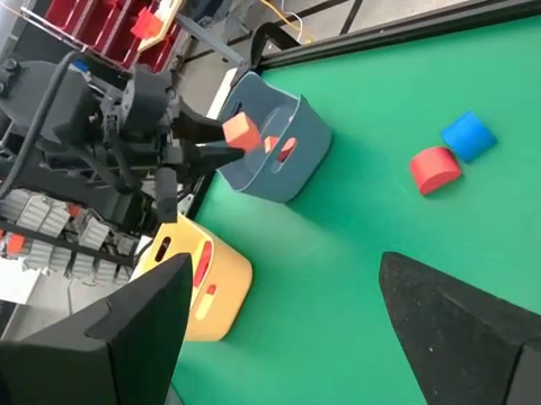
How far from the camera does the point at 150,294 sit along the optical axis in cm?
7.4

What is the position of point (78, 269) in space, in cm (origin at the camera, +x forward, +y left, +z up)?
(240.7, 132.0, -46.0)

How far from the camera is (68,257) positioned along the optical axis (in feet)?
7.718

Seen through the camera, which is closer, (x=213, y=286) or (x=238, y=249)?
(x=213, y=286)

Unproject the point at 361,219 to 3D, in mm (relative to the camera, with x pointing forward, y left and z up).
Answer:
(391, -95, -19)

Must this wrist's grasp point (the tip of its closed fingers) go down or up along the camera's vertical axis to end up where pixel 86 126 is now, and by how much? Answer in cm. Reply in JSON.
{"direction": "up", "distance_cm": 8.8}

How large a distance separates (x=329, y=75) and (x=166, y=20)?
6.874ft

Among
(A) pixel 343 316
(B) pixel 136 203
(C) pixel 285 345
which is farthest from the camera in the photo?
(B) pixel 136 203

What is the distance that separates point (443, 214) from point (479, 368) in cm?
28.1

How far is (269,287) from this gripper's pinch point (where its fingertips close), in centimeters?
35.8

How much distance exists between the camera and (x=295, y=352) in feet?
1.268

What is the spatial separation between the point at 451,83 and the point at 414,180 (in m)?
0.106

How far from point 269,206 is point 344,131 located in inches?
5.76

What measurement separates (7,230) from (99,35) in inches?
89.15

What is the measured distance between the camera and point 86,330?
2.31 inches

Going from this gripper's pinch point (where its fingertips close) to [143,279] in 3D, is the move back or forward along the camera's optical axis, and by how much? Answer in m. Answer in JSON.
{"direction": "back", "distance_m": 0.027}

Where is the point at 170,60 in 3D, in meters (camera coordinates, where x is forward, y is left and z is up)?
(3.669, 1.028, 1.465)

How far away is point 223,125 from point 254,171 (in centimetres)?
16.0

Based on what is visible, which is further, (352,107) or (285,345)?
(352,107)

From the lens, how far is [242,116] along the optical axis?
40.6 centimetres

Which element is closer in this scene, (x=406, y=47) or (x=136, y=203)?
(x=406, y=47)

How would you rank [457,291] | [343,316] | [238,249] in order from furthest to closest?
[238,249] > [343,316] > [457,291]

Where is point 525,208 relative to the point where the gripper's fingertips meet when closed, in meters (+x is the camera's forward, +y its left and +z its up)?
(0.169, -0.184, 0.014)

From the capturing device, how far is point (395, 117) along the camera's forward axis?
40.9 cm

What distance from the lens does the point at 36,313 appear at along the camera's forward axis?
3822mm

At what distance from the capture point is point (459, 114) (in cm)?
35.1

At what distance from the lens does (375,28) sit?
1.524 feet
